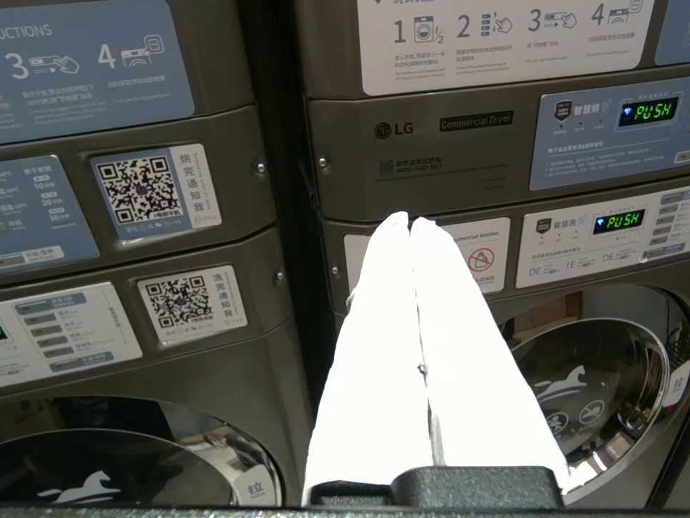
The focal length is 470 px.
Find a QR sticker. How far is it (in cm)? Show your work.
Location: (137, 180)
Opposite edges: (107, 195), (174, 184)
Apparent span = sqrt((174 - 107)^2 + (195 - 184)^2) = 68 px
Actual span ≈ 6.1 cm
Distance from the camera = focal length * actual span / apparent span = 470 * 6.1 / 68 = 42.2 cm
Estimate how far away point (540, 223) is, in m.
0.552
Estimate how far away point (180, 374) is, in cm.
56.3
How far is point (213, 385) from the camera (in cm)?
58.7
